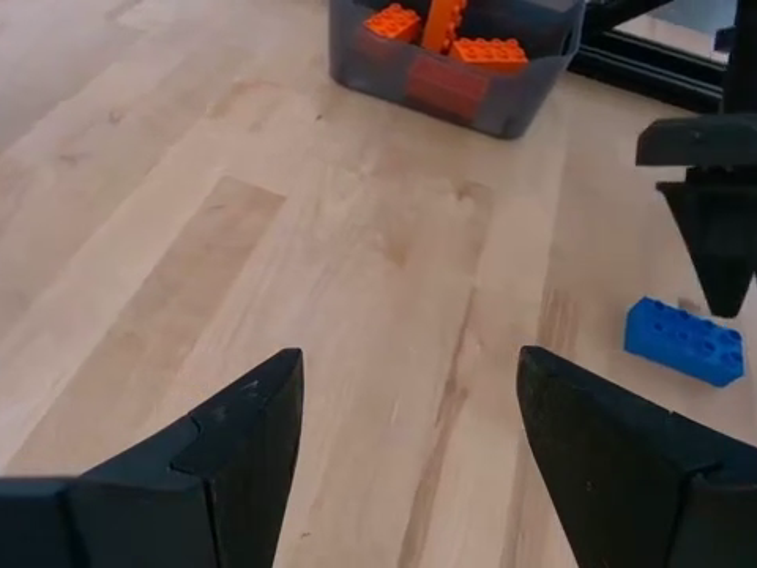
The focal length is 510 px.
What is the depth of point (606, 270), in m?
0.36
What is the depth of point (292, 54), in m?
0.45
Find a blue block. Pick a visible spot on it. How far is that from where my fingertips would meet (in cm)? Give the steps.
Where the fingertips would meet: pixel (409, 378), depth ~ 11.0 cm
Blue block: pixel (678, 340), depth ~ 31.5 cm
Ahead = object depth - fingertip depth = 31.5 - 11.0 = 20.5 cm
Right of the fingertips ~ 18.6 cm
Down from the fingertips ~ 1.2 cm
Straight-line distance = sqrt(ahead**2 + right**2 + down**2) = sqrt(20.5**2 + 18.6**2 + 1.2**2) = 27.7 cm
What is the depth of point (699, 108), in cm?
49.3
